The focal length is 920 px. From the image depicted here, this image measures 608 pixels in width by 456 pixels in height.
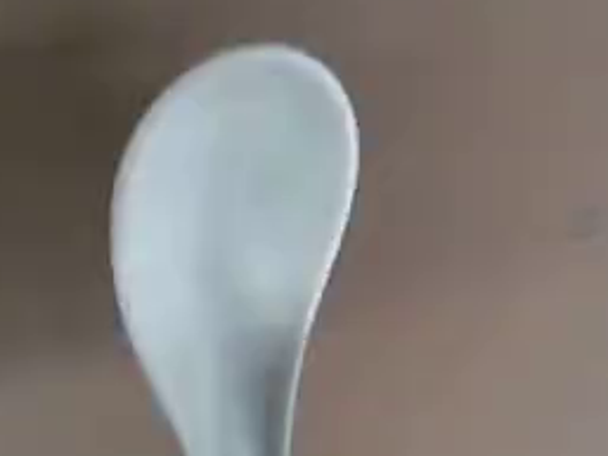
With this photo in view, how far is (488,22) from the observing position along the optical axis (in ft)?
1.009

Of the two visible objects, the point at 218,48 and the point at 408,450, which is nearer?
the point at 218,48

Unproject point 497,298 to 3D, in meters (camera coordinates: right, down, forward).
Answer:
(0.081, 0.030, 0.380)

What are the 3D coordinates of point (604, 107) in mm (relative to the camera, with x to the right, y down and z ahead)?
(111, -45, 337)

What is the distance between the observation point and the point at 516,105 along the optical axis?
32.9 centimetres

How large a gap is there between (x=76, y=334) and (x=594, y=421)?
0.252 meters

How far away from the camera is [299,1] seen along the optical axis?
0.949 ft

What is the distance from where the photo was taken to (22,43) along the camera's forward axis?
0.911 ft

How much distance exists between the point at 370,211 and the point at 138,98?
0.317ft

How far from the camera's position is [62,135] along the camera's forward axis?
29.7 centimetres

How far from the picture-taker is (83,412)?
36.6 centimetres

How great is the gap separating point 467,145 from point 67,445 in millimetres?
201

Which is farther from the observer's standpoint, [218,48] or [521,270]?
[521,270]

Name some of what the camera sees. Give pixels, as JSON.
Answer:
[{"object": "small white spoon", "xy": [233, 265]}]

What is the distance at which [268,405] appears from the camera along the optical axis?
139 mm

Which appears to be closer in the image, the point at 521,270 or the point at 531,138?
the point at 531,138

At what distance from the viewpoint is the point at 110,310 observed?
1.116 feet
